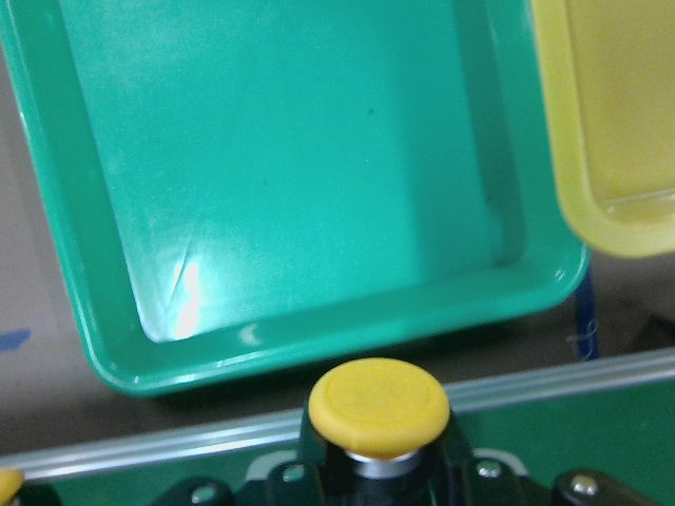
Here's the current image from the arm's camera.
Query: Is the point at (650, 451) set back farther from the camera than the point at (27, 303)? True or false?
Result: false
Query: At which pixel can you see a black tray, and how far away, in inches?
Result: I can't answer that: there isn't a black tray in the photo.
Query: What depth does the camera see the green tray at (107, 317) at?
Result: 9.8 inches
